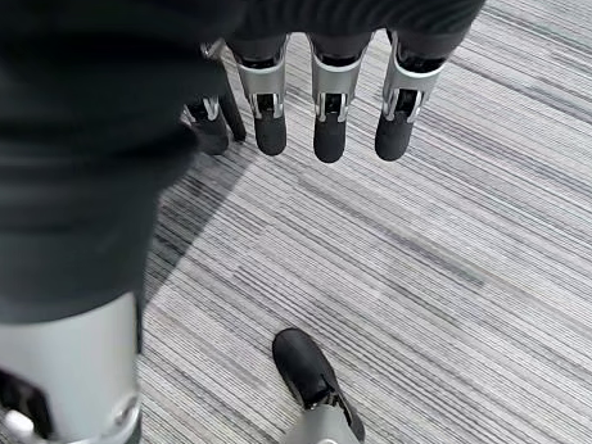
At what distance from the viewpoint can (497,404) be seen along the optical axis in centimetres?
54.6

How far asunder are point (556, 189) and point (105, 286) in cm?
71.1

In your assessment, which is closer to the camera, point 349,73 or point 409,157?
point 349,73

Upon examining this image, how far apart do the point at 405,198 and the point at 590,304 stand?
0.301 meters

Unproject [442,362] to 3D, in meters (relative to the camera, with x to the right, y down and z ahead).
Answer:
(0.211, 0.203, 0.571)

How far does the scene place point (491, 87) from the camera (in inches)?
27.46

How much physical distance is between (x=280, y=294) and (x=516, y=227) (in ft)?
1.234

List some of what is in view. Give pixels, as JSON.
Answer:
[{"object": "grey striped floor", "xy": [522, 306]}]

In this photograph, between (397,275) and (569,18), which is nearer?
(397,275)

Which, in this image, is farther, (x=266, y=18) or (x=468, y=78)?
(x=468, y=78)

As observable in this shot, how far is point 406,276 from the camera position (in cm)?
61.5

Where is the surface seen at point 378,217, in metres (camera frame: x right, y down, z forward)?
(0.132, -0.007, 0.649)

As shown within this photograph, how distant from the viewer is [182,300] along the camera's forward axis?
2.114 feet

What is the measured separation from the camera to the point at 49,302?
66mm

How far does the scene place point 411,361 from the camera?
57.6cm

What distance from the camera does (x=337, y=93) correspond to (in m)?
0.155

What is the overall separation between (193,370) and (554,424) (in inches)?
20.20

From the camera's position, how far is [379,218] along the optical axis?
2.129ft
